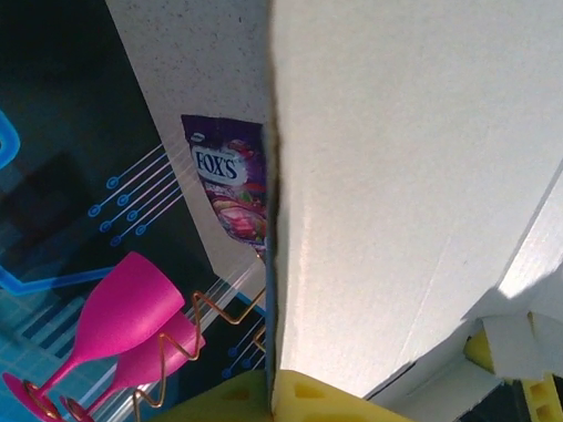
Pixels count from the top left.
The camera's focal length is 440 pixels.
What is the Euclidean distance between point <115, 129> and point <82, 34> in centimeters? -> Point <115, 129> and point <82, 34> sit about 11.5 cm from each other.
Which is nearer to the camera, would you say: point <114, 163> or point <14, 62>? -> The nearer to the camera, of point <114, 163> and point <14, 62>, is point <14, 62>.
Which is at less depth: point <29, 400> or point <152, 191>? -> Between point <29, 400> and point <152, 191>, the one closer to the camera is point <29, 400>.
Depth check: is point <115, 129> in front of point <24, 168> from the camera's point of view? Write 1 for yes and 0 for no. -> 0
